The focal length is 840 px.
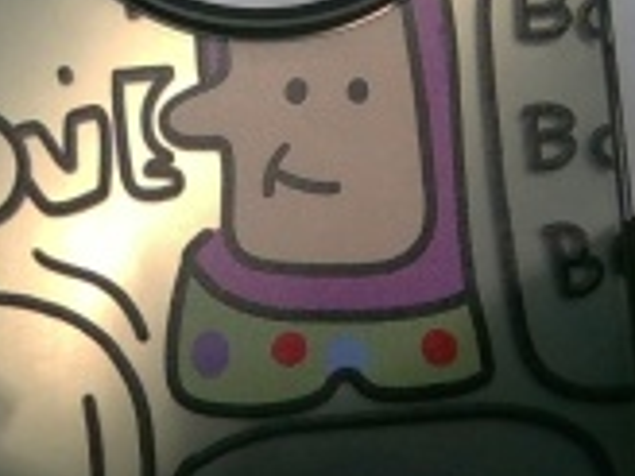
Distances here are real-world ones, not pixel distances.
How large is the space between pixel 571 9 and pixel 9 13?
0.062m

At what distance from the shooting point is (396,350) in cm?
8.9

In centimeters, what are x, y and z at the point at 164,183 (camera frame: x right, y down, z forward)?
(-1.6, -0.6, 8.8)

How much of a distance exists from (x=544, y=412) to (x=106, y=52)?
5.9 cm

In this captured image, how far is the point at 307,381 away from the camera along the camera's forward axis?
8.7 centimetres

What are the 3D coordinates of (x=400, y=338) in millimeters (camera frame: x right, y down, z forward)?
(8, 10, 89)

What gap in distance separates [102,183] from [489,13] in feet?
0.151

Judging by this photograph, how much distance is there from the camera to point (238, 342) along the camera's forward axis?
0.087 meters

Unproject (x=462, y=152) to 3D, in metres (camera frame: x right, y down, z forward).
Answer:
(0.015, -0.009, 0.093)

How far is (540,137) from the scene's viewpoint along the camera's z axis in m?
0.095

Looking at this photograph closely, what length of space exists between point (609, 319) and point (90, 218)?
0.055 m

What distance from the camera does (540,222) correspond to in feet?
0.306

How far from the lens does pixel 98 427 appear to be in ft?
0.274

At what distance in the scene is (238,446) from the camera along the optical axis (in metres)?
0.085

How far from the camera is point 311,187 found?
0.295 ft

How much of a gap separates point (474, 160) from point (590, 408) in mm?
28

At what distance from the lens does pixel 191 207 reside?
0.289 feet

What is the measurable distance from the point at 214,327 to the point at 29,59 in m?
0.035
